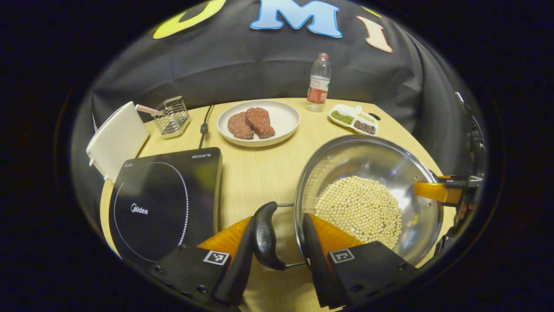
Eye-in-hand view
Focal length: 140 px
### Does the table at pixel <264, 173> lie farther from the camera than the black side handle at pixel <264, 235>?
yes

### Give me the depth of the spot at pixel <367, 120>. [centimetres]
37 centimetres

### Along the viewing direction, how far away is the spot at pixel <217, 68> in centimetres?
35 centimetres

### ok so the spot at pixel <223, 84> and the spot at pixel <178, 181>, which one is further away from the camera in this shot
the spot at pixel <223, 84>

